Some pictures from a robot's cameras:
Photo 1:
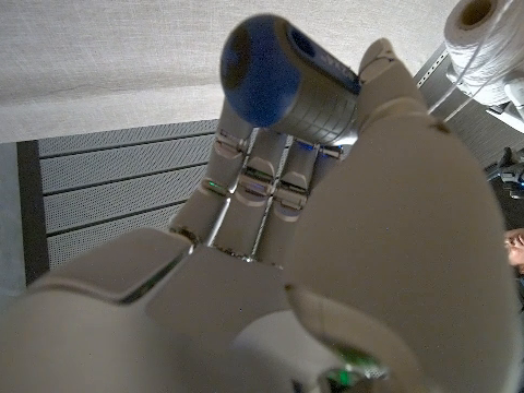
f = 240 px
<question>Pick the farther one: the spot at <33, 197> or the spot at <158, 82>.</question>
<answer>spot at <33, 197></answer>
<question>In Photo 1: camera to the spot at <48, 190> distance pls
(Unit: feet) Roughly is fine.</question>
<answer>5</answer>
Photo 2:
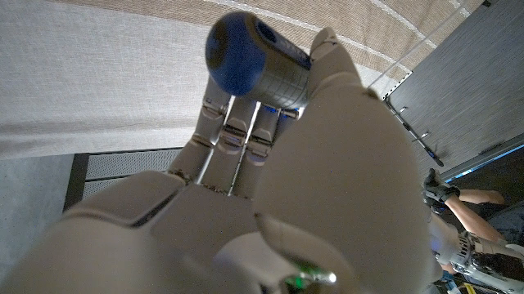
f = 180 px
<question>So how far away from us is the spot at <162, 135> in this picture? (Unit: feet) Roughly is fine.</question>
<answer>2</answer>
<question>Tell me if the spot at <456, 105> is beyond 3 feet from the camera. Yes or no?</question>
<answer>yes</answer>
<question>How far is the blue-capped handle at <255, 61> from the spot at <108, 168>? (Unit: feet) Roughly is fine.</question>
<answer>5</answer>
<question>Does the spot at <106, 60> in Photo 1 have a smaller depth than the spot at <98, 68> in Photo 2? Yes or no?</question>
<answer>no</answer>
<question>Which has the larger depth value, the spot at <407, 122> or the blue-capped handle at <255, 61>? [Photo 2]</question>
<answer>spot at <407, 122></answer>
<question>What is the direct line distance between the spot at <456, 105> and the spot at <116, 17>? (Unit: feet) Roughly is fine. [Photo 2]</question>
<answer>7</answer>
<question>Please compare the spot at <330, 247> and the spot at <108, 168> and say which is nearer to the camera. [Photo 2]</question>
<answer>spot at <330, 247></answer>
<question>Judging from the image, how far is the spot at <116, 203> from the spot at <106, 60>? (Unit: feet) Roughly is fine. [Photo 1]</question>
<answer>3</answer>
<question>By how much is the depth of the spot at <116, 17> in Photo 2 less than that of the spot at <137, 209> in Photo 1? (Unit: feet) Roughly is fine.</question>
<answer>3</answer>
